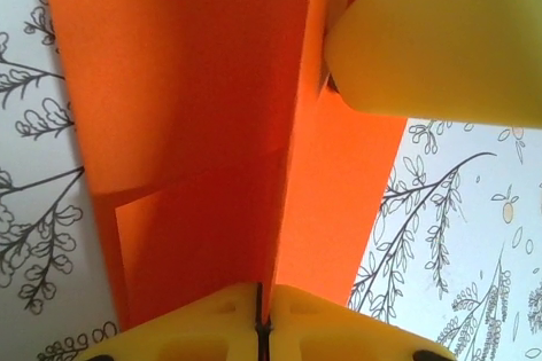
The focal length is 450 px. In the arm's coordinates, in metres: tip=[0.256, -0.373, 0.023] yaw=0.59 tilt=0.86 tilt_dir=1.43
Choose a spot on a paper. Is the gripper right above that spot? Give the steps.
Paper: pixel (192, 38)
Going straight down, the gripper lands at: (245, 300)
Offset right in the image ≈ -0.015 m
Offset up in the image ≈ 0.056 m
Image right, in the arm's axes = (cos(yaw), sin(yaw)) = (cos(0.59), sin(0.59)) = (0.831, 0.556)
Image up, in the arm's axes = (-sin(yaw), cos(yaw)) = (-0.556, 0.831)
Move = offset right × image right + offset up × image up = -0.015 × (0.831, 0.556) + 0.056 × (-0.556, 0.831) = (-0.044, 0.038) m
New position = tip + move = (0.256, -0.373) + (-0.044, 0.038) = (0.212, -0.335) m
Distance to move = √((-0.044)² + 0.038²) = 0.058 m
Lined up (within 0.02 m)? 0.058 ≥ 0.02, so no
